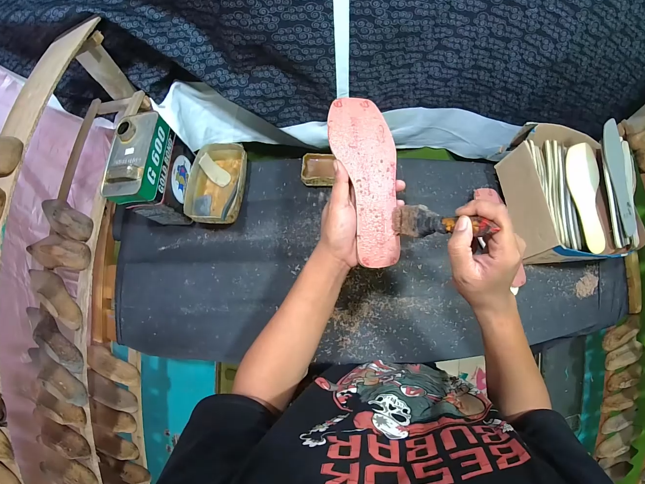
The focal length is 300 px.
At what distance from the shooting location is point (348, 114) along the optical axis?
1.285ft

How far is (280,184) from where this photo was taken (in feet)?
2.206

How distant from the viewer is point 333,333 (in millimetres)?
598

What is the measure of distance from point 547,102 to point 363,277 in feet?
2.401

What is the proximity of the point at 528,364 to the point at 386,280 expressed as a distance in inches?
14.05

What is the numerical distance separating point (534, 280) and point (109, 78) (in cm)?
115.4

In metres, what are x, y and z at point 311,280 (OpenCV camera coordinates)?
(-0.015, 0.050, 0.395)

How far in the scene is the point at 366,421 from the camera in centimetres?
26.1

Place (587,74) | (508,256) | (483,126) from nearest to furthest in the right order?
(508,256)
(587,74)
(483,126)

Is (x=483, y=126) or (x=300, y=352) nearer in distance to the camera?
(x=300, y=352)

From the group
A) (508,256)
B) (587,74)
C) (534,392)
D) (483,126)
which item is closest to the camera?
(508,256)

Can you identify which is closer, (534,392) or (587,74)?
(534,392)

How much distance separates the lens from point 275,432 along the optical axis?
255mm

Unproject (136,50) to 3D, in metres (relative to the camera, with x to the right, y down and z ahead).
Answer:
(-0.489, -0.496, 0.544)

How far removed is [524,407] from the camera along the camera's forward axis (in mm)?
293

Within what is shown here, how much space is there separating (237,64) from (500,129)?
0.769 metres

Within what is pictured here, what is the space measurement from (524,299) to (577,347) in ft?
1.895

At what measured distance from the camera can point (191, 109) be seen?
0.718 metres

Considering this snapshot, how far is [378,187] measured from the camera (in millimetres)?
392

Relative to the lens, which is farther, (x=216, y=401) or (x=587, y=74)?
(x=587, y=74)

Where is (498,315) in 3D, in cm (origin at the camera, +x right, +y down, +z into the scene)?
(19.8, 8.3, 29.1)

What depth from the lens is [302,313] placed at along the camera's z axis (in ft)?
1.280

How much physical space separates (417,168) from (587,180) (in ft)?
1.360
